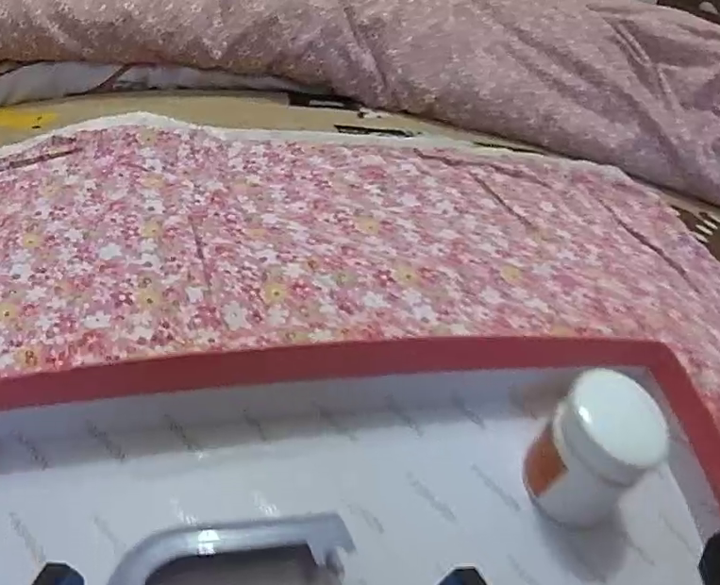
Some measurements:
Which one is closer up, pixel 255,415 or pixel 554,261? pixel 255,415
Let me know the depth of pixel 508,352. Report lengths in centimeters. 21
How far from pixel 554,261 is pixel 535,20 in centimeters? 44
As seen in the photo, which lies farther from the camera: pixel 527,560 or pixel 593,73? pixel 593,73
need distance pixel 593,73 to pixel 527,560
Report lengths in centimeters. 60
